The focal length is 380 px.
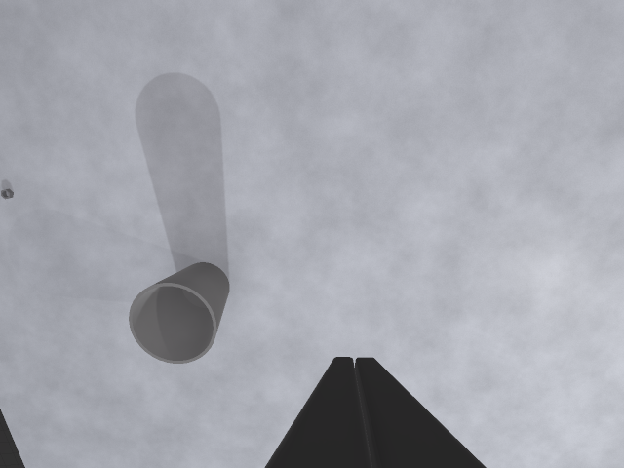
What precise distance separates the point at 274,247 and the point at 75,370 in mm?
294

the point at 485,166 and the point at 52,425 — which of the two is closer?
the point at 485,166

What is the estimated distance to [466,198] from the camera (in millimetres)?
382

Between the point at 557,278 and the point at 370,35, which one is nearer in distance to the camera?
the point at 370,35

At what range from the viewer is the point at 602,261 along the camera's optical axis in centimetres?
39.1

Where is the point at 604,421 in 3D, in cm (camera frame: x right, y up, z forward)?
(33.8, -21.7, 43.8)

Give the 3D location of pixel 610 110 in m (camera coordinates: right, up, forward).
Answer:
(0.279, 0.115, 0.354)

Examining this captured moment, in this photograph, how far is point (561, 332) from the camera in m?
0.41

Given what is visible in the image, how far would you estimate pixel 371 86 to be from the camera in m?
0.36

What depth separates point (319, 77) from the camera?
360 millimetres

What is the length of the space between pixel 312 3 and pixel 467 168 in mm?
212

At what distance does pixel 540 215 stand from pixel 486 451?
29.2 cm

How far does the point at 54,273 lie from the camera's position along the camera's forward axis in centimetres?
42.8

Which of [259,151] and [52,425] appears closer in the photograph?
[259,151]

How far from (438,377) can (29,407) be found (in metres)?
0.51

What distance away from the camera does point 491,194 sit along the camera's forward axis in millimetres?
380

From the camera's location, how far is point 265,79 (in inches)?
14.31
